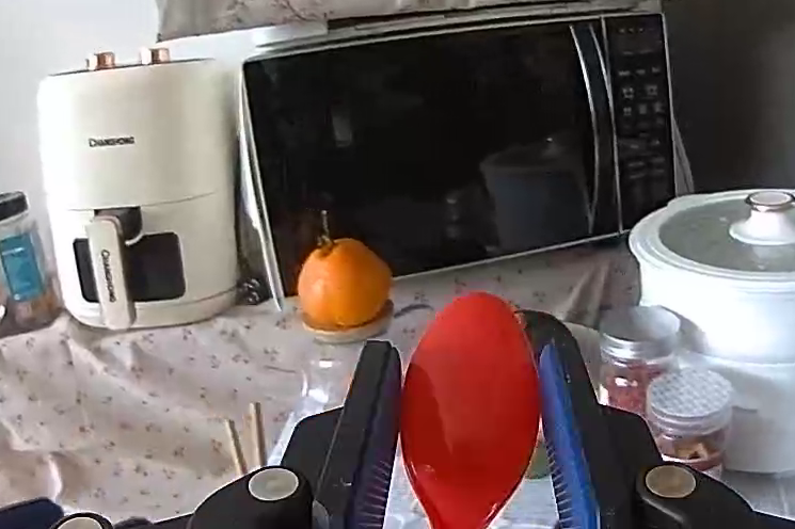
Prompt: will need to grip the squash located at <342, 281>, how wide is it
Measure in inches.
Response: 3.0

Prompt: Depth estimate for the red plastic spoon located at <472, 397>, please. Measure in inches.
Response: 4.7

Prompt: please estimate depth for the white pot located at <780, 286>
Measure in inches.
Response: 15.7

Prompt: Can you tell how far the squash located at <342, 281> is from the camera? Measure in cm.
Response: 52.4

